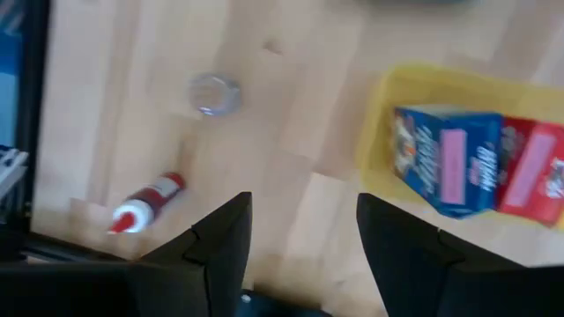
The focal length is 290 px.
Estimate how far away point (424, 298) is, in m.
0.066
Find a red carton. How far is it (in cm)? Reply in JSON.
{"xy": [533, 172], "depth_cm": 20.2}
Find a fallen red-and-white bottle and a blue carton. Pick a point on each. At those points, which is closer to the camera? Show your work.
Fallen red-and-white bottle: at (144, 202), depth ≈ 26.9 cm
Blue carton: at (445, 158), depth ≈ 20.2 cm
Depths: 20.2 < 26.9
Closer to the camera: blue carton
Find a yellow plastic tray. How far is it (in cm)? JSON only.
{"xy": [387, 105], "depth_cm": 31.7}
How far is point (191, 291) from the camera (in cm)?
5.3
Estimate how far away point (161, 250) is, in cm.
6.4
